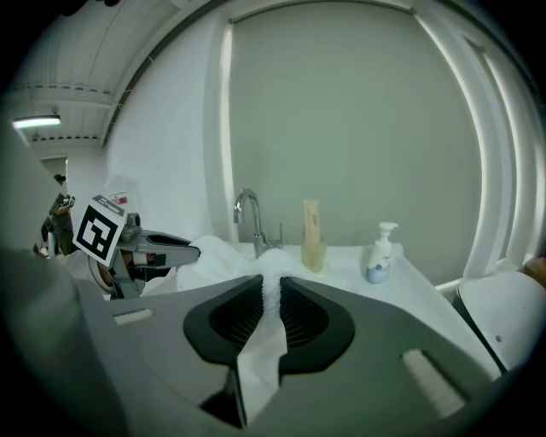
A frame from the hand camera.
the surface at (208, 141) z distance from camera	0.50 metres.
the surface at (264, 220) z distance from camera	0.64 metres.
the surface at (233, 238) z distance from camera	0.65 metres.
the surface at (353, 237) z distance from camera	0.52 metres.
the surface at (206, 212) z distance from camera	0.55 metres.
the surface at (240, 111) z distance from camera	0.56 metres.
